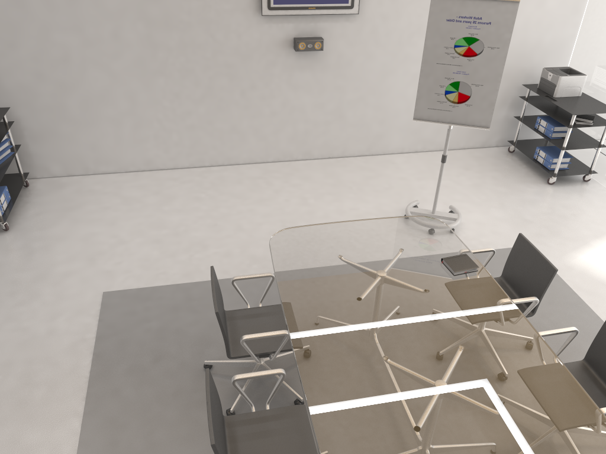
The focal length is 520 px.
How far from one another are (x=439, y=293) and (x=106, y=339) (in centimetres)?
235

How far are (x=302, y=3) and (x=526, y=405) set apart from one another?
4.29 metres

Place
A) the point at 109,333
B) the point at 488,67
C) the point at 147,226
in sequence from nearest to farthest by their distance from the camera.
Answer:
the point at 109,333, the point at 488,67, the point at 147,226

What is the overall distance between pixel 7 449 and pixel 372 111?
479 cm

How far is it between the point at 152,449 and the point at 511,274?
261 cm

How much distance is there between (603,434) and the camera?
239cm

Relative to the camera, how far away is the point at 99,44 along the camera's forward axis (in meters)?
5.14

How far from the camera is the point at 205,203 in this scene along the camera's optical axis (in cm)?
539

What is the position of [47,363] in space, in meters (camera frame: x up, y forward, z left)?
(-0.93, 3.58, 1.74)

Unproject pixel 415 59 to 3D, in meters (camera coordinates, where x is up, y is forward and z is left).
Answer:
(1.89, 5.90, -1.27)

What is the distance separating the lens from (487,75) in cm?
433

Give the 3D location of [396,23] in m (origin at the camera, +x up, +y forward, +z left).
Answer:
(2.18, 5.63, -1.00)

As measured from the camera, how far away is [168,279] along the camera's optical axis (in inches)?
172

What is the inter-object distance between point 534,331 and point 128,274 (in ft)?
10.3

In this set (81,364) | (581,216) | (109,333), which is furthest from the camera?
(581,216)

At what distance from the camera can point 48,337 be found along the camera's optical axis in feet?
12.4

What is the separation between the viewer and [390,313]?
3022mm

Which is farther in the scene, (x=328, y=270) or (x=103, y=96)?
(x=103, y=96)

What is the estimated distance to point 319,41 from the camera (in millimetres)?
5446

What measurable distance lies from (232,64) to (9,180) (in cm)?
260

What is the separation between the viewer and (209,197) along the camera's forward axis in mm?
5495

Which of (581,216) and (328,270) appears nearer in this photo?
(328,270)

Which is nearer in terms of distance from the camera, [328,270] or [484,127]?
[328,270]
